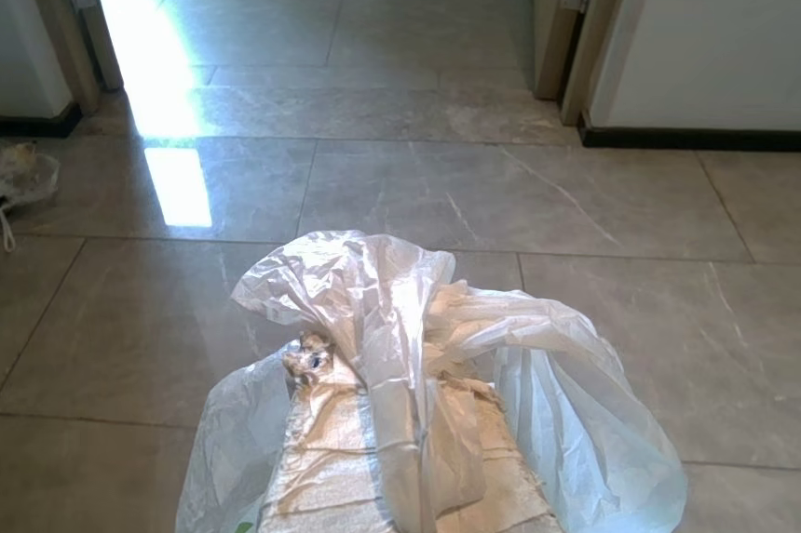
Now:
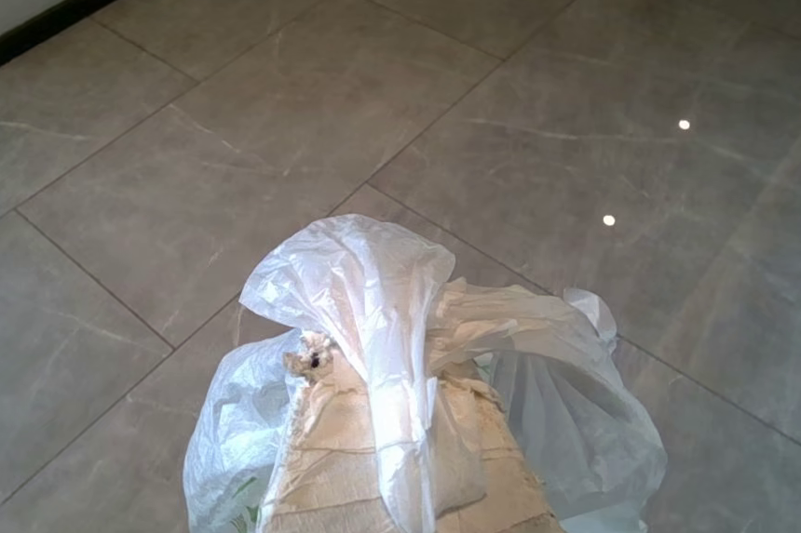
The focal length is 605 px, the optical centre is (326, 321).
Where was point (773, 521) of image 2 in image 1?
out of view
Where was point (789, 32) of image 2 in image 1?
out of view
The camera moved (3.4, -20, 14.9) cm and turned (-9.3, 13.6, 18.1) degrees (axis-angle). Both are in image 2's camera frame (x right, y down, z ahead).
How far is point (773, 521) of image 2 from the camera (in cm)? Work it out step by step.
In image 1: out of view, so can't triangulate
Depth by eye ~ 70.2 cm
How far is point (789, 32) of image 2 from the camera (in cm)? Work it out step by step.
In image 1: out of view, so can't triangulate
Depth by eye ~ 119.0 cm
